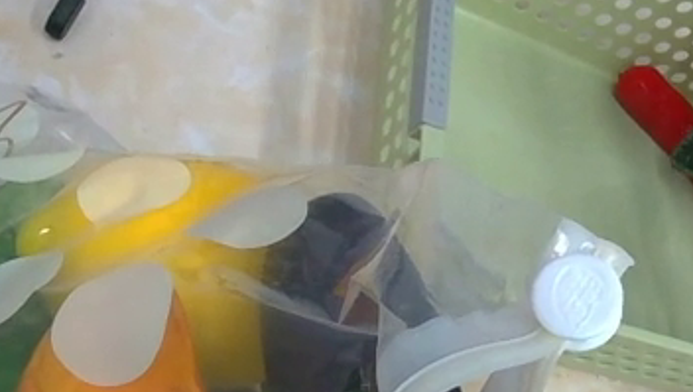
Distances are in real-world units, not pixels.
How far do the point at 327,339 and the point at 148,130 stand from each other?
25.1 cm

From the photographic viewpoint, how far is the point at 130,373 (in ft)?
0.528

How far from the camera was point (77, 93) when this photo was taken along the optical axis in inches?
14.69

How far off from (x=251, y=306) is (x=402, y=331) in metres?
0.034

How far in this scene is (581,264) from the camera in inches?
5.84

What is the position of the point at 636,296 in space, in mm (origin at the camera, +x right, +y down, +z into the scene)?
(165, 57, 474)

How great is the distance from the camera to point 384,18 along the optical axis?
459mm

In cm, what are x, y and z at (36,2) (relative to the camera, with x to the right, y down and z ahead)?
(-13.3, -8.2, 38.0)

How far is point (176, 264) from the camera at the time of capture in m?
0.173

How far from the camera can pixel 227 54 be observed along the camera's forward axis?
413 mm

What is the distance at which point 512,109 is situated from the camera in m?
0.482

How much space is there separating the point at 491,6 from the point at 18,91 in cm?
25.8

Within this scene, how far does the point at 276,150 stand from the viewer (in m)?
0.406

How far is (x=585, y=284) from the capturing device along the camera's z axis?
14.7 cm

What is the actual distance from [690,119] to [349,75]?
0.711ft

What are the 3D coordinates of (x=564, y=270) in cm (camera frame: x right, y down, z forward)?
(3.8, 1.3, 14.7)
